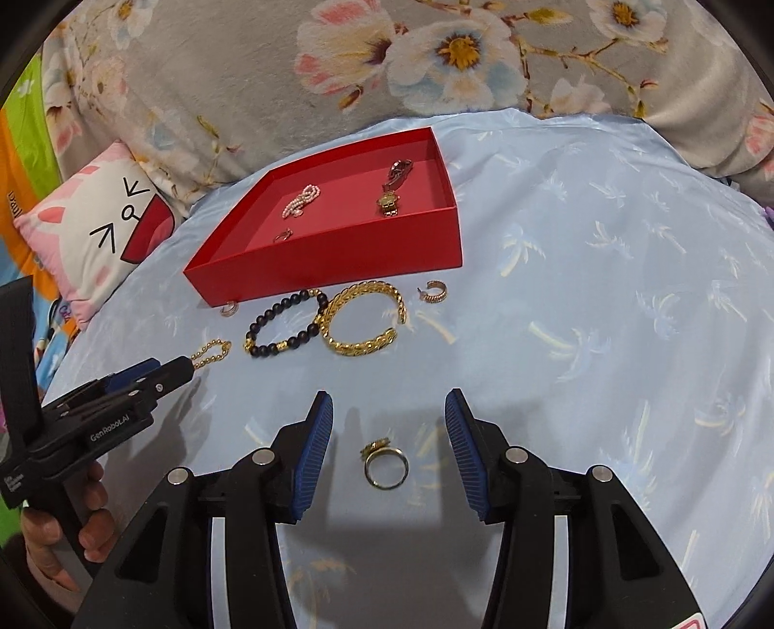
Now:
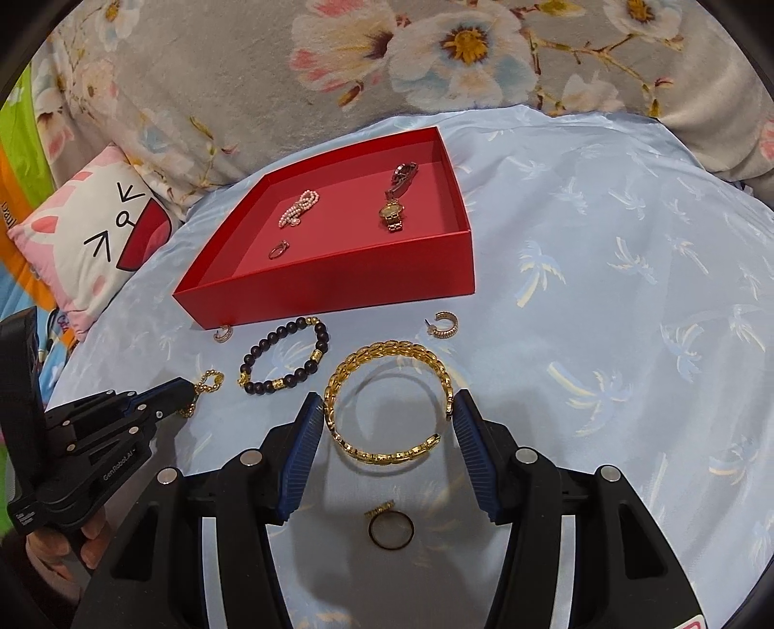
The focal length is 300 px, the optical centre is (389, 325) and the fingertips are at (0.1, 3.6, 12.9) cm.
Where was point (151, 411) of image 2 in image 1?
[151, 383]
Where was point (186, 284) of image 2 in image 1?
[196, 262]
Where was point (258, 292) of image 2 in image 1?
[264, 269]
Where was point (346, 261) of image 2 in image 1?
[346, 234]
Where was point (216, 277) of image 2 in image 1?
[226, 254]
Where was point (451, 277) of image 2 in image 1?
[440, 253]
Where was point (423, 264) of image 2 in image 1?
[414, 238]
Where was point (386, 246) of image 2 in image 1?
[382, 220]
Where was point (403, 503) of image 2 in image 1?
[397, 443]
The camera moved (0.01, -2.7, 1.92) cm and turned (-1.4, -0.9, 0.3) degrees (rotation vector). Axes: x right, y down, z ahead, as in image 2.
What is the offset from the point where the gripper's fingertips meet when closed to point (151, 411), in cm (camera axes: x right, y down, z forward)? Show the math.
Same point in image 1: (151, 383)
Lens distortion: too large to triangulate
Estimated depth ≈ 14.1 cm
Right of the camera ≈ -15.2 cm
Down from the camera ≈ 5.5 cm
Offset = (right, down, depth) − fingertips = (-15.2, 5.5, 14.1) − (0.1, 3.6, 12.9) = (-15.3, 1.9, 1.2) cm
Between the fingers? no
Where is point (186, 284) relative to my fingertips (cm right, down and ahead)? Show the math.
Same point in image 1: (196, 262)
Lens distortion: too large to triangulate
Estimated depth ≈ 22.2 cm
Right of the camera ≈ -18.2 cm
Down from the camera ≈ -3.6 cm
Offset = (right, down, depth) − fingertips = (-18.2, -3.6, 22.2) − (0.1, 3.6, 12.9) = (-18.3, -7.2, 9.3) cm
Between the fingers? no
